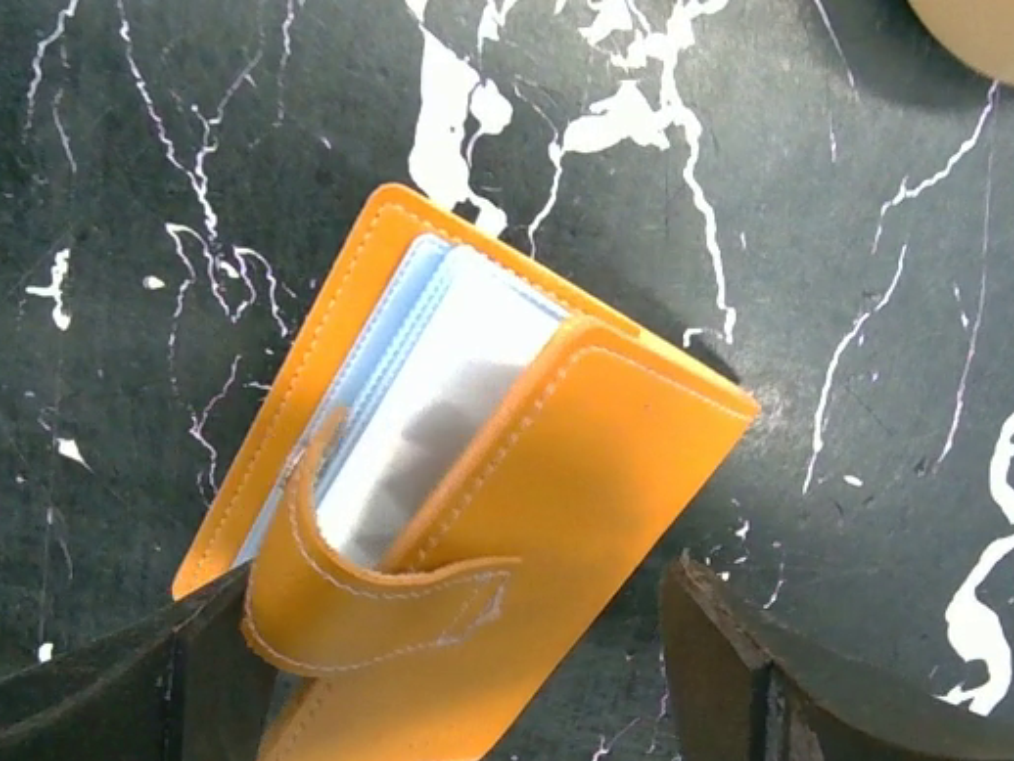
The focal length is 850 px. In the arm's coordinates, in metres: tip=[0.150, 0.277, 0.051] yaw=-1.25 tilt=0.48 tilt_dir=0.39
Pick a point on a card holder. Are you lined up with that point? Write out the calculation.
Card holder: pixel (623, 435)
Spot straight below the gripper: (467, 578)
Error right in the image ≈ 0.026 m
Error up in the image ≈ 0.027 m
Image right, in the arm's axes = (cos(yaw), sin(yaw)) = (cos(-1.25), sin(-1.25)) = (0.315, -0.949)
Image up, in the arm's axes = (-sin(yaw), cos(yaw)) = (0.949, 0.315)
Move = error right * image right + error up * image up = 0.026 * (0.315, -0.949) + 0.027 * (0.949, 0.315) = (0.034, -0.016) m
New position = tip + move = (0.150, 0.277) + (0.034, -0.016) = (0.184, 0.261) m
Length of the move = sqrt(0.034^2 + (-0.016)^2) = 0.038 m
Lined up (within 0.02 m)? 0.038 >= 0.02, so no
